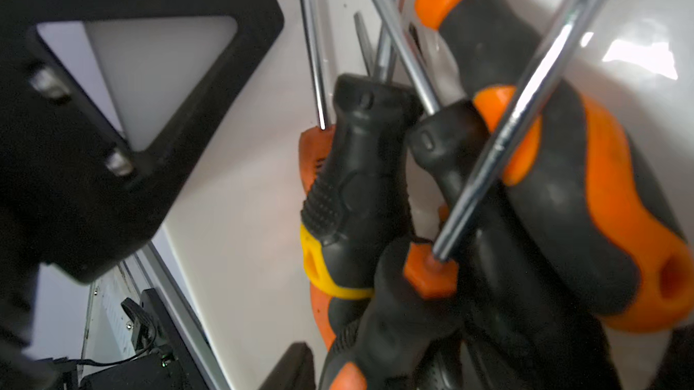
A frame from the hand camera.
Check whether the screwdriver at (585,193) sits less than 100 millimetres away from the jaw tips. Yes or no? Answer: yes
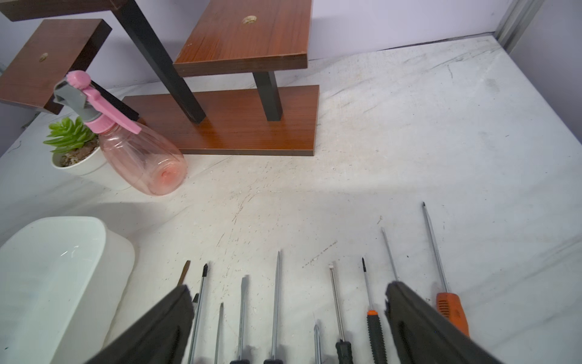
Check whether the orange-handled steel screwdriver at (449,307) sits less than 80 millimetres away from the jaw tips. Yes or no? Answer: no
